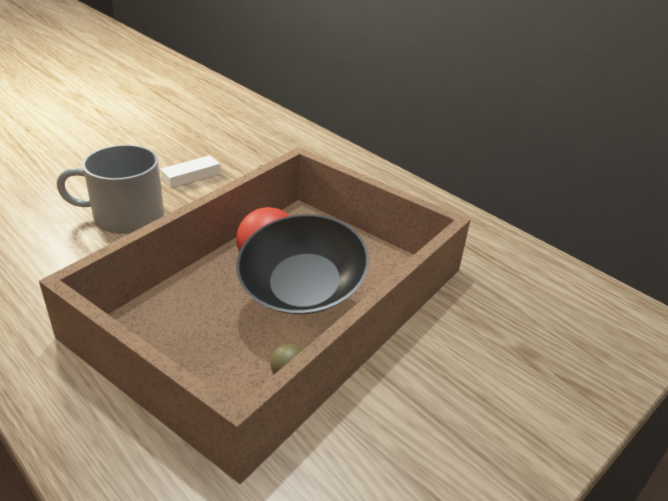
<question>What is the distance between the mug at 118,194 and the bowl at 302,264, measured point to point?
A. 24.9 cm B. 67.9 cm C. 41.1 cm D. 15.1 cm</question>
<answer>A.</answer>
<question>What is the distance between point 536,460 and the block at 190,171, measured point to point?
A. 58.8 cm B. 123.5 cm</question>
<answer>A.</answer>
<question>What is the distance between point 230,245 and point 136,225, measured point to point?
A. 20.3 cm B. 12.3 cm</question>
<answer>B.</answer>
<question>What is the distance between point 203,454 and point 110,138, measured point to point?
A. 33.0 cm B. 62.6 cm C. 118.9 cm</question>
<answer>B.</answer>
<question>What is the distance between point 340,192 and point 408,141, measured point to point?
A. 33.0 cm B. 48.3 cm</question>
<answer>B.</answer>
<question>Which is the more faraway one, the bowl at 302,264 or the block at 190,171?
A. the bowl B. the block</question>
<answer>B.</answer>
<question>Judging by depth only, is point 203,454 nearer to the viewer than point 136,225?
A. No B. Yes</question>
<answer>B.</answer>
<question>please estimate depth for the mug at 118,194
A. 74.4 cm B. 50.6 cm</question>
<answer>A.</answer>
